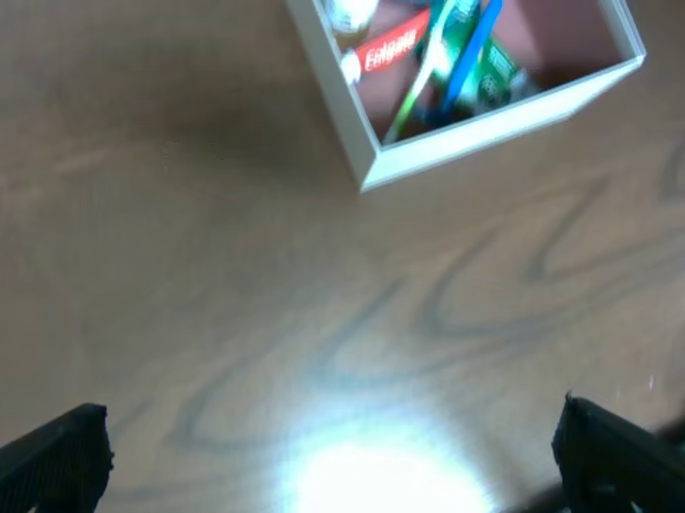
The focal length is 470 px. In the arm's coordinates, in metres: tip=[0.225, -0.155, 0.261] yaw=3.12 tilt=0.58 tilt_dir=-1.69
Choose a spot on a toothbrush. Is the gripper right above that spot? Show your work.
Toothbrush: at (427, 65)
Where the gripper would land: (299, 345)
Offset right in the picture: about 0.094 m
Offset up in the picture: about 0.216 m
Picture right, in the arm's axes = (cos(yaw), sin(yaw)) = (cos(3.12), sin(3.12)) = (-1.000, 0.022)
Picture up, in the arm's axes = (-sin(yaw), cos(yaw)) = (-0.022, -1.000)
Move = offset right * picture right + offset up * picture up = 0.094 * (-1.000, 0.022) + 0.216 * (-0.022, -1.000) = (-0.099, -0.214) m
Target = tip + move = (0.225, -0.155) + (-0.099, -0.214) = (0.126, -0.369) m
Length of the move = sqrt((-0.099)^2 + (-0.214)^2) = 0.236 m
Lined up (within 0.02 m)? 0.236 >= 0.02, so no
